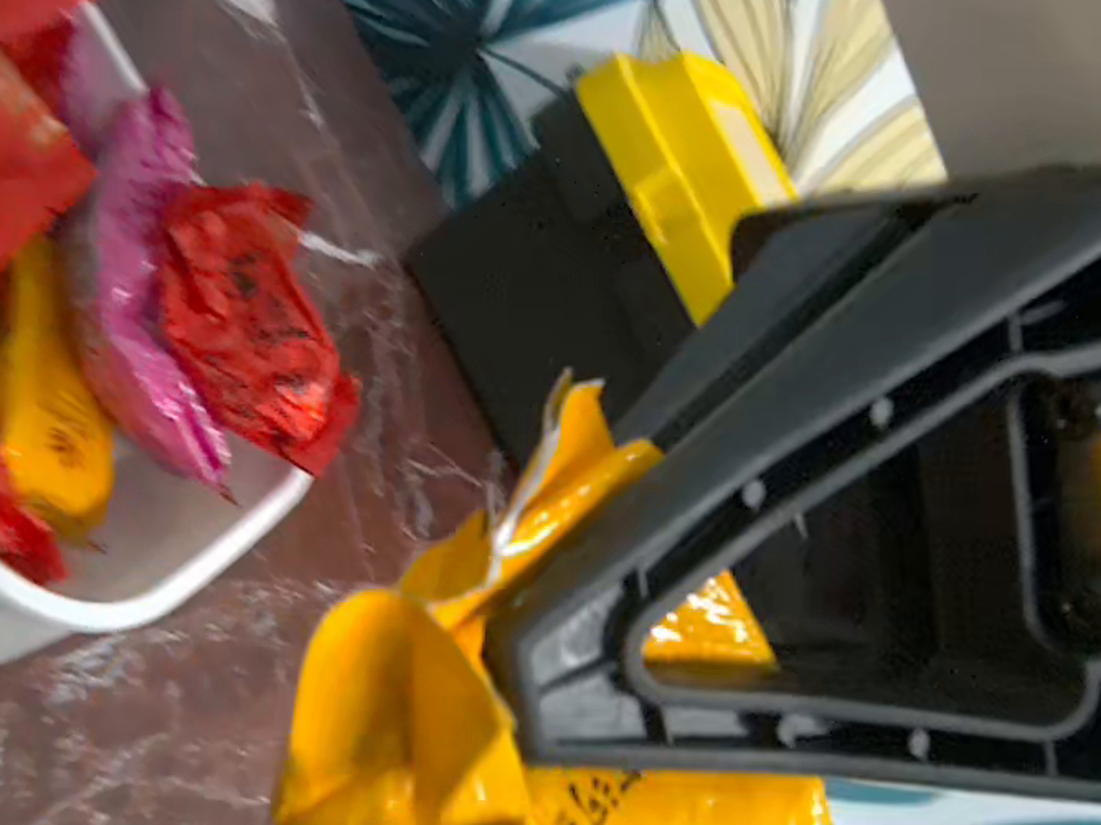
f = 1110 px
Along the image's vertical axis, the magenta bag at 144,164 is displaced from the red sachet at 243,329 in this direction: up.
Answer: to be horizontally centred in the photo, the magenta bag at 144,164 moves right.
Horizontal centring requires the red sachet at 243,329 to move toward the right.
